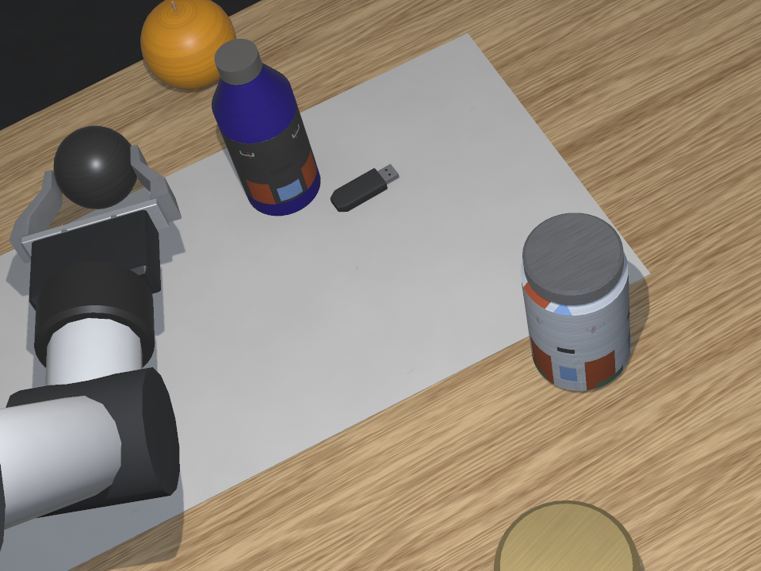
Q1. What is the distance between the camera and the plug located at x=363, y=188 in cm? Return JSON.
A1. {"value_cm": 100.9}

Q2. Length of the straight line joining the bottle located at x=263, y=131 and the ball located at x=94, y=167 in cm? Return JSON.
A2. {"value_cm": 11.8}

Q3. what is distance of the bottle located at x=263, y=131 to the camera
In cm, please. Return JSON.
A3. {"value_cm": 94.0}

